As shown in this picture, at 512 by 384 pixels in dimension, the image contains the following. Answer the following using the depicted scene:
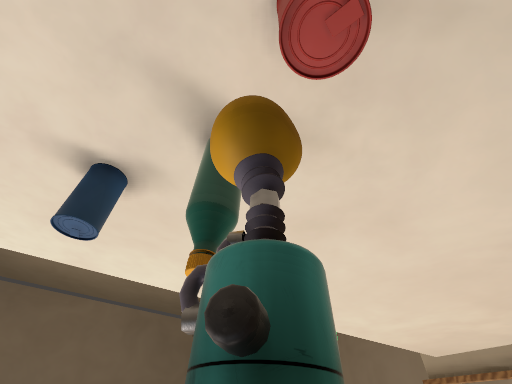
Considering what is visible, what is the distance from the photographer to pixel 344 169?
436 millimetres

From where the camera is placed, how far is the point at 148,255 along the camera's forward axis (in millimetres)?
686

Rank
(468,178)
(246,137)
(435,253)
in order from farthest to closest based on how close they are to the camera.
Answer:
1. (435,253)
2. (468,178)
3. (246,137)

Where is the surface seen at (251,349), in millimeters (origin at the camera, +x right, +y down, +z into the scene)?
(-1, 32, 50)

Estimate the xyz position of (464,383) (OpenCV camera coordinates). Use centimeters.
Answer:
(125.5, 115.3, 150.7)

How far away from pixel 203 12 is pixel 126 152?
0.848 ft

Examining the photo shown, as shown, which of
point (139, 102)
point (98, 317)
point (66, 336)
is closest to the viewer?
point (139, 102)

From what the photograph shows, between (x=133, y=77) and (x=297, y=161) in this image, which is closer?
(x=297, y=161)

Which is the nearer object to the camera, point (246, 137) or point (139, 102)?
point (246, 137)

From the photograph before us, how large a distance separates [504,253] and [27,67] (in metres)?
0.994

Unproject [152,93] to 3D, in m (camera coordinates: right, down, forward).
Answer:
(-0.145, -0.138, 0.352)

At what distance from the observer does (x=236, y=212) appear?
30.6cm

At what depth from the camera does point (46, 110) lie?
37.8 cm

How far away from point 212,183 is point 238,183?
191mm

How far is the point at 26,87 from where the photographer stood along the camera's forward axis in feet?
1.158

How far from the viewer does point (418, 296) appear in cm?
80.3

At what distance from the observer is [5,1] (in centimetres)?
28.1

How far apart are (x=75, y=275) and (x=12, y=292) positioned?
3.238 feet

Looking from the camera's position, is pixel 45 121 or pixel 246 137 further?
pixel 45 121

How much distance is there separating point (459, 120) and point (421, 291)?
62.4 centimetres

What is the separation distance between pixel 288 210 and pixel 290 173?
1.306 feet

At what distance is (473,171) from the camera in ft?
1.401

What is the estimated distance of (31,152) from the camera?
43.9 cm
